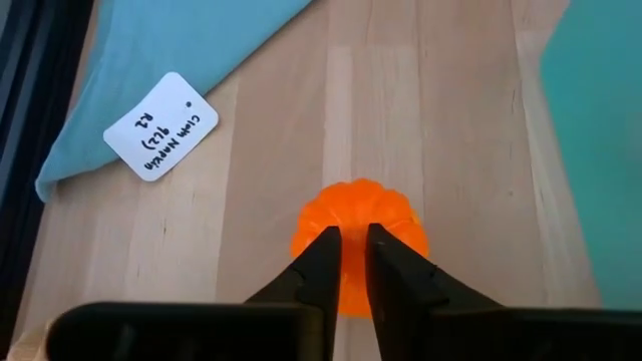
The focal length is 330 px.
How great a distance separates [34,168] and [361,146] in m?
0.165

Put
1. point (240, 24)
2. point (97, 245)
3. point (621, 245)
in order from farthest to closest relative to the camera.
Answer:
1. point (240, 24)
2. point (97, 245)
3. point (621, 245)

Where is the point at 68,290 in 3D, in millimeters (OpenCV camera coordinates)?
(-118, 49, 149)

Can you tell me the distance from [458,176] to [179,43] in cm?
16.1

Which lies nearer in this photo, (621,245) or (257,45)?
(621,245)

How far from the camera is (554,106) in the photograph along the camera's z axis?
0.149 metres

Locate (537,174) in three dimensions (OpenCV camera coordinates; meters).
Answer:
(0.095, -0.004, 0.143)

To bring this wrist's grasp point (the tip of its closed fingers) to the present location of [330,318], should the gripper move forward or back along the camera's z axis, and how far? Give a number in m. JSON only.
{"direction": "back", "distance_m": 0.042}

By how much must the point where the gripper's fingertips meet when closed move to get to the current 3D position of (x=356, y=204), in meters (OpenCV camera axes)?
(0.002, -0.012, 0.009)

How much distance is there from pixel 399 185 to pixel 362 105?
4.4 cm

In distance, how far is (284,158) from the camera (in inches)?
6.19

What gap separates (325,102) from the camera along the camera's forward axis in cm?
16.3

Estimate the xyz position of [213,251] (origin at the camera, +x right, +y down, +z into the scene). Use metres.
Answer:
(-0.051, 0.031, 0.148)

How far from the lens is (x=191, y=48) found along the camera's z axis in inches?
6.88

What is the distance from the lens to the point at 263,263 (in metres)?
0.143

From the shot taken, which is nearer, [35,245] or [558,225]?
[558,225]

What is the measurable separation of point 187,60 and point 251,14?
0.043m

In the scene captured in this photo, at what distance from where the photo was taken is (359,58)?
167 mm

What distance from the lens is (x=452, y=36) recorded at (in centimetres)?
16.4

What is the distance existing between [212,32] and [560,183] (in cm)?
18.7

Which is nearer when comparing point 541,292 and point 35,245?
point 541,292

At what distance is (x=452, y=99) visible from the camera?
15.6 cm

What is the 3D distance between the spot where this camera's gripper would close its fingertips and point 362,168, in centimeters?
5.0

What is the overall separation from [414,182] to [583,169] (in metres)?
0.073

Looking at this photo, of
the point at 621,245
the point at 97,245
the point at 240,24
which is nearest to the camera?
the point at 621,245

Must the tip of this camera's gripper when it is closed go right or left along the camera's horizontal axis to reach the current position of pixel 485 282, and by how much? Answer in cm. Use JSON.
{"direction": "right", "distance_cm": 5.7}

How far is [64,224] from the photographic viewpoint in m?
0.159
